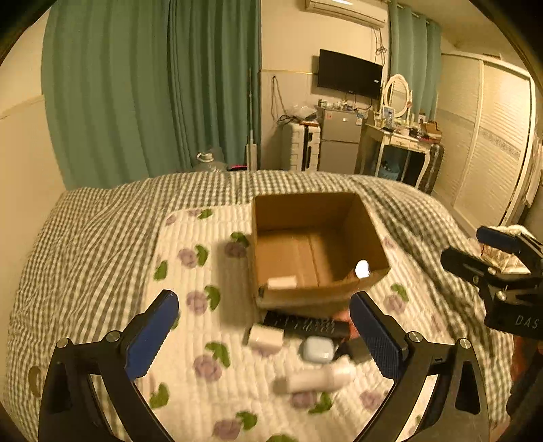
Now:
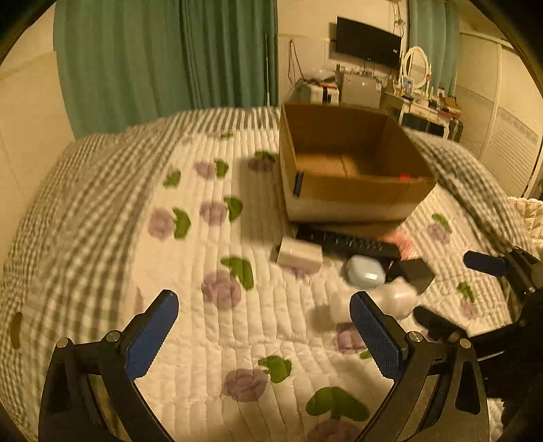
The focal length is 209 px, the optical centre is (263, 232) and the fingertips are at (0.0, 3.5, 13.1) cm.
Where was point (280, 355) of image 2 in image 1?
[250, 411]
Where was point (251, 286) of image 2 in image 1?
[229, 365]
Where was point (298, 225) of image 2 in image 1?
[266, 310]
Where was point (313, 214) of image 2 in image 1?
[277, 305]
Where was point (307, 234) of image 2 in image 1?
[272, 320]
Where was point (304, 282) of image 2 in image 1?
[268, 360]
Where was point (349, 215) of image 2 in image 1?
[307, 304]
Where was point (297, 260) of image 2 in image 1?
[262, 345]
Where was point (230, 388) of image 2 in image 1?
[216, 432]
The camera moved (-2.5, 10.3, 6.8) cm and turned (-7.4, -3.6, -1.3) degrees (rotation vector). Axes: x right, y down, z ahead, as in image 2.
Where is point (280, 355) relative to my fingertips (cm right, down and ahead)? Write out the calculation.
Same point in image 1: (250, 411)
Lens distortion: too large to triangulate
Depth by eye ≈ 18.1 cm
Right of the camera ≈ 1.7 cm
Down from the camera ≈ 12.1 cm
Offset = (right, down, depth) − fingertips = (1.7, 12.1, 18.1) − (0.0, 3.5, 13.1) = (1.7, 8.6, 5.0) cm
Would closing now pinch that exact spot? no
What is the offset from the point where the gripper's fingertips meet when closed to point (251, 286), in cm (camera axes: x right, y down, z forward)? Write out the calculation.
Same point in image 1: (229, 365)
Lens distortion: too large to triangulate
Depth by eye ≈ 22.4 cm
Right of the camera = (x − centre x) × depth ÷ focal length = (251 − 263) × 22.4 ÷ 209 = -1.3 cm
Down from the camera = (y − centre y) × depth ÷ focal length = (286 − 232) × 22.4 ÷ 209 = 5.8 cm
Offset = (right, down, depth) − fingertips = (-1.3, 5.8, 22.4) − (0.0, 3.5, 13.1) = (-1.3, 2.3, 9.3) cm
Would closing now pinch that exact spot? no
